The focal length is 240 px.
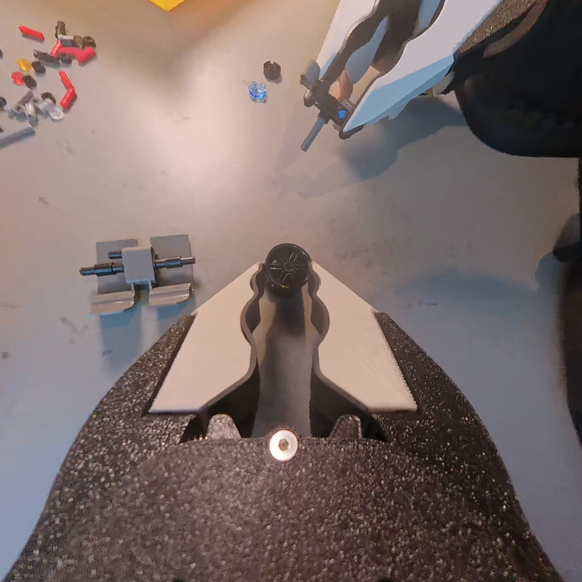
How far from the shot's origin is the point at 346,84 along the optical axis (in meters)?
0.178

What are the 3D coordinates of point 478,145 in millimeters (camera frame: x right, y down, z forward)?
(184, -142, 239)

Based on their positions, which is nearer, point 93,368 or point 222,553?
point 222,553

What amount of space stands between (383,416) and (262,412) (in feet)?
0.336

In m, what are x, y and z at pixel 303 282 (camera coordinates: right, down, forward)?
(0.008, -0.005, 0.154)

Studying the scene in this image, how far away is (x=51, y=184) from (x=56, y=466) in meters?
0.172

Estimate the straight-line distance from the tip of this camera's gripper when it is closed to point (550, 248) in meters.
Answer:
0.239

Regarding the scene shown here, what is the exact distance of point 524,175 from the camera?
0.237 metres

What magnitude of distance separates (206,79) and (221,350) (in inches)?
9.68

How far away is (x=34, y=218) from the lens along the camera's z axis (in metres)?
0.158

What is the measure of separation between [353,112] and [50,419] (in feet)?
0.779

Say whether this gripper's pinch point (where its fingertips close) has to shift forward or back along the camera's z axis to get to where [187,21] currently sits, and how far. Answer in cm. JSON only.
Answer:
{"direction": "forward", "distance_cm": 7.3}

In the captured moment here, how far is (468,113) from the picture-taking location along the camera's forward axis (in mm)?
244

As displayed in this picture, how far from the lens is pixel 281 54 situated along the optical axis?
0.233 meters

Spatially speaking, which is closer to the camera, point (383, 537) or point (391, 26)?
point (383, 537)

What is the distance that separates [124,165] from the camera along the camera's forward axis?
177 mm

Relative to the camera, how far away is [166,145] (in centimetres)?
18.7

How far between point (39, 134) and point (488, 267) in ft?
1.162

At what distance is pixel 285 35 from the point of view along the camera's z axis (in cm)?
24.1

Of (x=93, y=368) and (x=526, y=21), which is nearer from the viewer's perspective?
(x=93, y=368)

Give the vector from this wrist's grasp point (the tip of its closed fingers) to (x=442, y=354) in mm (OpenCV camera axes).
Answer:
(108, 59, 21)

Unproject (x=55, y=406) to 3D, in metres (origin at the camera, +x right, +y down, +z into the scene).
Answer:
(-0.128, 0.063, 0.133)

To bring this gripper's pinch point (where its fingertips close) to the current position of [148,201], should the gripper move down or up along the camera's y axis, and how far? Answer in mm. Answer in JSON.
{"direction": "up", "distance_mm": 49}

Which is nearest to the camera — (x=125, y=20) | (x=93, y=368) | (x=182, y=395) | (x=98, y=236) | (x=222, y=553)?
(x=222, y=553)

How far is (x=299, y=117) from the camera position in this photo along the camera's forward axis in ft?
0.705

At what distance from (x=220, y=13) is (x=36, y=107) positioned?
0.187 m

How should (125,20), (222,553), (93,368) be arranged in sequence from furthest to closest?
(125,20), (93,368), (222,553)
